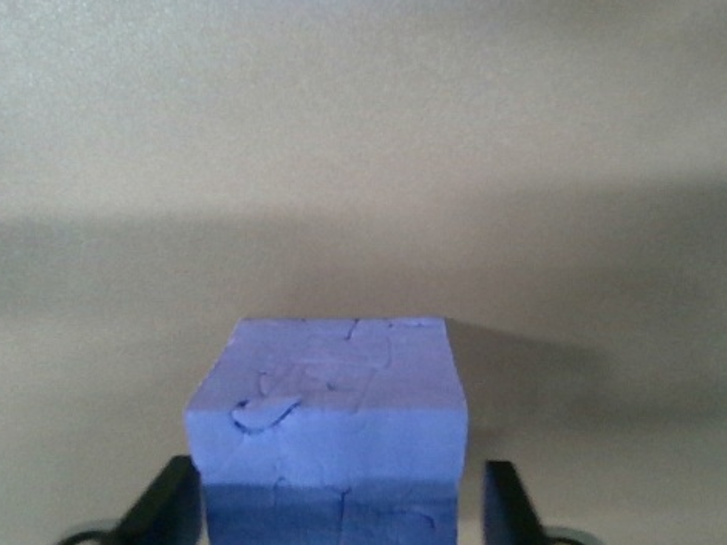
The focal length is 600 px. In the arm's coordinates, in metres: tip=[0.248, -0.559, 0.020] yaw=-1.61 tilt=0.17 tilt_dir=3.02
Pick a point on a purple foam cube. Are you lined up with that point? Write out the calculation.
Purple foam cube: pixel (329, 470)
Spot straight below the gripper: (342, 501)
Error right in the picture ≈ 0.000 m
Error up in the picture ≈ 0.029 m
Picture right, in the arm's axes = (cos(yaw), sin(yaw)) = (cos(-1.61), sin(-1.61)) = (-0.039, -0.999)
Picture up, in the arm's axes = (-sin(yaw), cos(yaw)) = (0.999, -0.039)
Move = error right · picture right + error up · picture up = 0.000 · (-0.039, -0.999) + 0.029 · (0.999, -0.039) = (0.029, -0.001) m
Goal = tip + move = (0.248, -0.559) + (0.029, -0.001) = (0.277, -0.560) m
Length of the move = √(0.029² + (-0.001)²) = 0.029 m
Lined up (within 0.02 m)? 0.029 ≥ 0.02, so no
